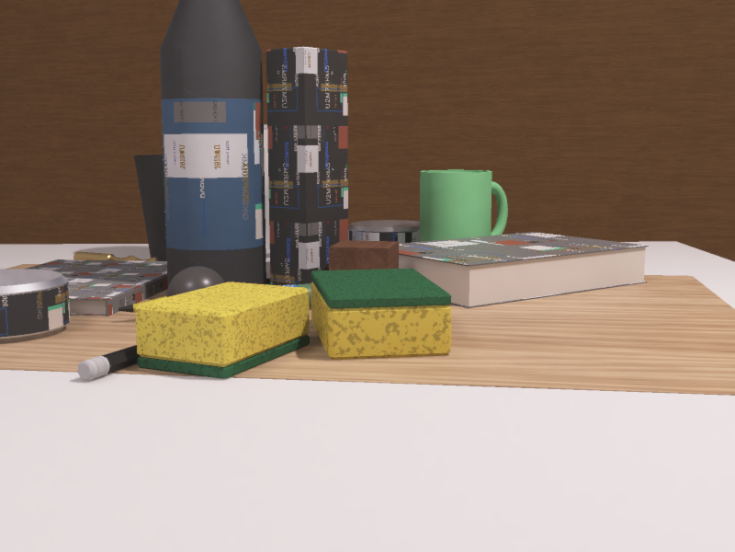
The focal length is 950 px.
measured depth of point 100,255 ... 35.8 inches
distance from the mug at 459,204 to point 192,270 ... 12.7 inches
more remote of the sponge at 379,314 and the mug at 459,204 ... the mug
